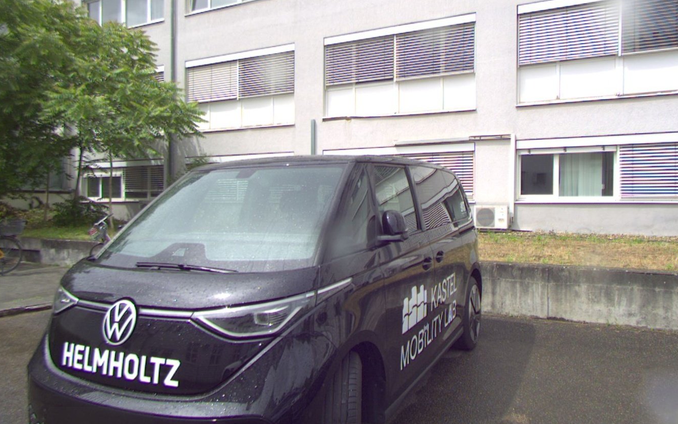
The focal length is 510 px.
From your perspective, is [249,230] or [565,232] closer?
[249,230]

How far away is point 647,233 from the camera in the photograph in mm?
10630

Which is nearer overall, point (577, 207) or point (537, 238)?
point (537, 238)

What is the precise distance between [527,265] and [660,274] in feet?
4.90

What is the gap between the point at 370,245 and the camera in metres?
2.95

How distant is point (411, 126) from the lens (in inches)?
516

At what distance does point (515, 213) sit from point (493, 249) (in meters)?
4.20

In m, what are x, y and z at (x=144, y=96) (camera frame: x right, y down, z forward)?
(-5.53, -3.16, 14.40)

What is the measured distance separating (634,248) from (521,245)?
171 cm

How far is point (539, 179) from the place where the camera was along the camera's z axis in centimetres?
1185

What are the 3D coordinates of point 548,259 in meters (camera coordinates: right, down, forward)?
(2.84, 0.63, 6.85)

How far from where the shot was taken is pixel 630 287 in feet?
20.1

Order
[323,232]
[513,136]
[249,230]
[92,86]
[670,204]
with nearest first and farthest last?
[323,232] < [249,230] < [670,204] < [513,136] < [92,86]

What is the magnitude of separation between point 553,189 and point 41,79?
13.0 metres

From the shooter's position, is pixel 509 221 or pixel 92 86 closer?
pixel 509 221

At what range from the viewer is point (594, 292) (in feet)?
20.6

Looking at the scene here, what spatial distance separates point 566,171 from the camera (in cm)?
1172

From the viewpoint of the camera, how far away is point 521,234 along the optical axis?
1075cm

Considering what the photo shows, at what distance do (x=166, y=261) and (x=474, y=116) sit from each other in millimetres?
10729

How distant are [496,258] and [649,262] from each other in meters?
1.91

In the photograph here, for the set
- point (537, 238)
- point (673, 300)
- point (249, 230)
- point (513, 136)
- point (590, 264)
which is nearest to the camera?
point (249, 230)

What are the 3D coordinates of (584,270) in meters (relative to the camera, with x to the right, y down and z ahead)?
(3.09, 0.70, 6.36)

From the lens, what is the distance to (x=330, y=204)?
2958 millimetres
